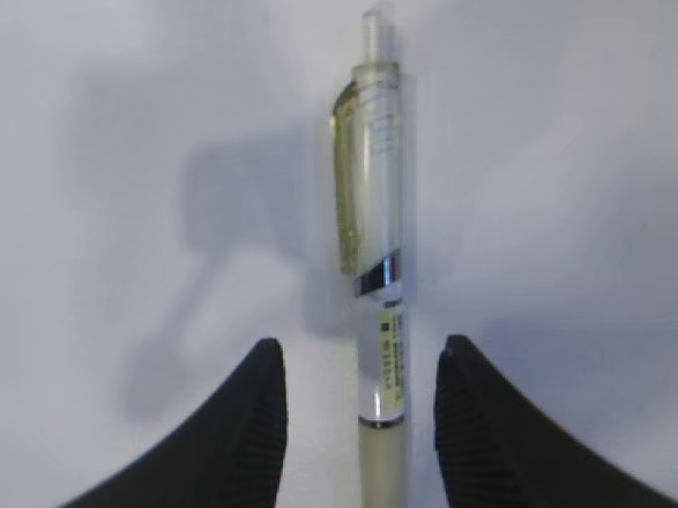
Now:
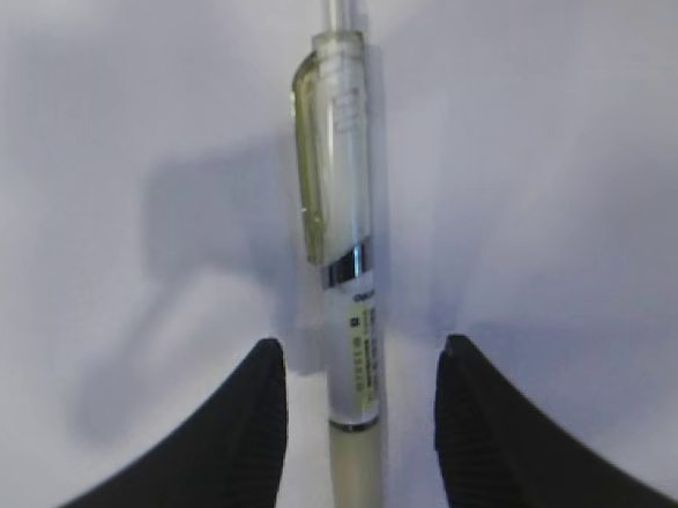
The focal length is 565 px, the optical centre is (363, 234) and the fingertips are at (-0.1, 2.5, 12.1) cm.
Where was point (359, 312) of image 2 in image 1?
[389, 317]
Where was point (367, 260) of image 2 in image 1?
[397, 270]
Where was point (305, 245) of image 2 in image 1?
[340, 255]
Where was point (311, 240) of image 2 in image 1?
[345, 253]
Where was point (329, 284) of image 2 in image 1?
[361, 292]
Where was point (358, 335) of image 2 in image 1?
[388, 339]
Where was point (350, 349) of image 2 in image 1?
[380, 352]
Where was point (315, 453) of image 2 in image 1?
[346, 447]
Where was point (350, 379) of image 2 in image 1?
[380, 379]
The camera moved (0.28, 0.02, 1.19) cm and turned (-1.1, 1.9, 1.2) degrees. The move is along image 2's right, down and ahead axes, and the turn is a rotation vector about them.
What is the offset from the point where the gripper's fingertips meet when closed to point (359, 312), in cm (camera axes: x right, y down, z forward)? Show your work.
In image 1: (389, 317)
Lens distortion: small, but the shift is too small to rely on once the turn is undone
Estimated depth: about 12.3 cm
Right of the camera = (x - centre x) * depth / focal length = (359 - 363) * 12.3 / 565 = -0.1 cm
Down from the camera = (y - centre y) * depth / focal length = (312 - 234) * 12.3 / 565 = 1.7 cm
Offset = (right, down, depth) - fingertips = (-0.1, 1.7, 12.3) - (-0.1, 2.5, 12.1) = (0.0, -0.8, 0.2) cm
Would closing now pinch that exact spot? maybe
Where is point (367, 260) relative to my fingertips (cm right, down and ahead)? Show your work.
In image 1: (397, 270)
Lens distortion: small
With the camera's turn undone = (397, 270) rotated by (1.1, -1.9, -1.2) degrees = (379, 259)
Disparity in x = 379 - 367 = 12 px
Pixels from centre = 379 - 363 = 16 px
Depth = (focal length * move right - pixels from centre * move ahead) / disparity = (565 * 0.28 - 16 * 1.19) / 12 = (158.2 - 19.04) / 12 = 139.16 / 12 = 11.6 cm
Right of the camera = (x - centre x) * depth / focal length = (367 - 363) * 11.6 / 565 = 0.1 cm
Down from the camera = (y - centre y) * depth / focal length = (260 - 234) * 11.6 / 565 = 0.5 cm
Offset = (right, down, depth) - fingertips = (0.1, 0.5, 11.6) - (-0.1, 2.5, 12.1) = (0.2, -2.0, -0.5) cm
Would closing now pinch that exact spot? no
